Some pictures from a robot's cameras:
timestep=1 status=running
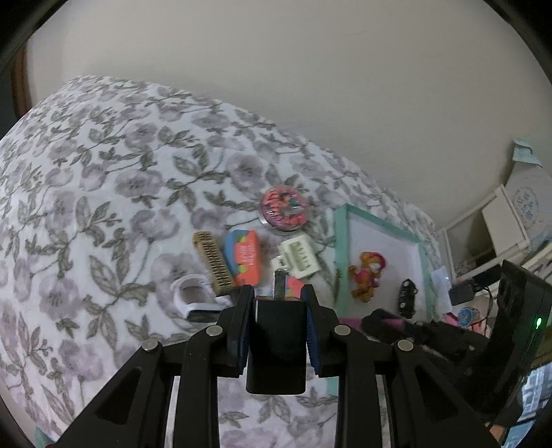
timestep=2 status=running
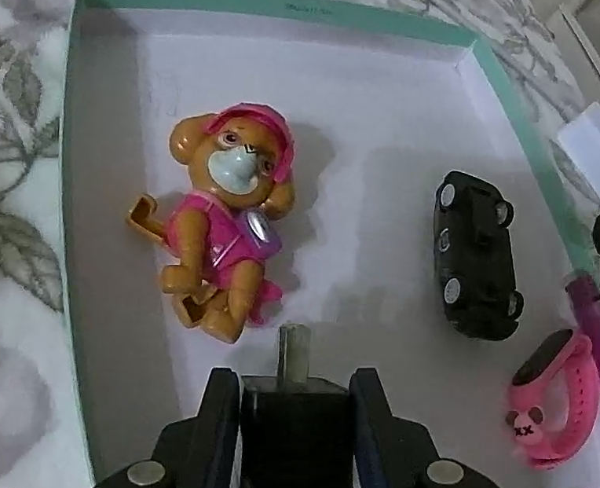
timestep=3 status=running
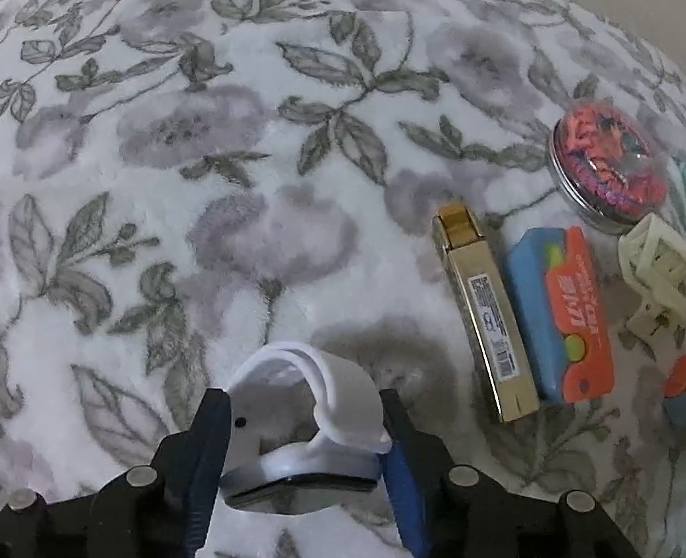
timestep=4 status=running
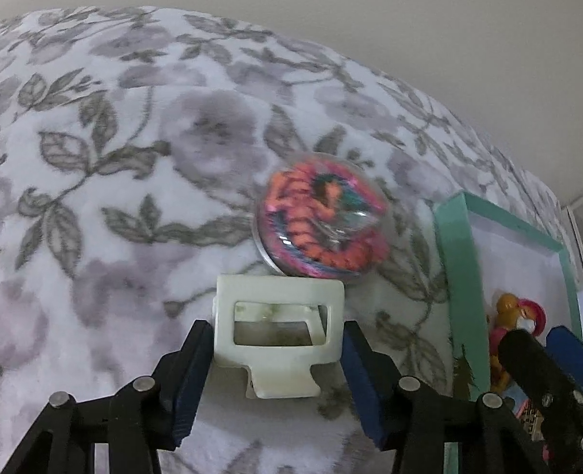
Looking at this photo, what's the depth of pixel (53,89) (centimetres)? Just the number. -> 15.0
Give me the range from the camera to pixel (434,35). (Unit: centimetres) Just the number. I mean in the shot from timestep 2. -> 26.3
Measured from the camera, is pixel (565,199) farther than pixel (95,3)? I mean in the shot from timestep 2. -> Yes
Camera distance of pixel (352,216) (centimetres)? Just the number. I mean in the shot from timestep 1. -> 36.2
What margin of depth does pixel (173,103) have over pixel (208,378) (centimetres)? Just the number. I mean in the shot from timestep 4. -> 5.2
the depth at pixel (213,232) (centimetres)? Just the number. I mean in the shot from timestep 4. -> 14.4
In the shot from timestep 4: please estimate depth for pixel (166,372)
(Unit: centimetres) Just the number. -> 8.0
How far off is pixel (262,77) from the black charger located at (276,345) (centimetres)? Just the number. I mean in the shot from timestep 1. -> 47.8
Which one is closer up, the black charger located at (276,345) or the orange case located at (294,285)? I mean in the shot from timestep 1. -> black charger
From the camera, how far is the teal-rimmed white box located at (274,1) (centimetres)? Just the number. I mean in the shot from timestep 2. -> 21.7
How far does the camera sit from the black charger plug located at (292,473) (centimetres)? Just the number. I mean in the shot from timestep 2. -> 10.1
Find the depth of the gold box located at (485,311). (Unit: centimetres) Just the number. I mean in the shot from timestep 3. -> 13.6
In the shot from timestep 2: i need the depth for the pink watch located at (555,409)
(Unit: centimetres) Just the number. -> 20.3
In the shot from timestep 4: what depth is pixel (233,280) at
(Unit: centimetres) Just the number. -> 10.8
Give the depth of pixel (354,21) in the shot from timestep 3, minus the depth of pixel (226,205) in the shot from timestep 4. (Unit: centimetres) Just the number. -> 5.8
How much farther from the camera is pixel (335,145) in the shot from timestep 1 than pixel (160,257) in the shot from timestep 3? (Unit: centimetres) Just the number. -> 30.0
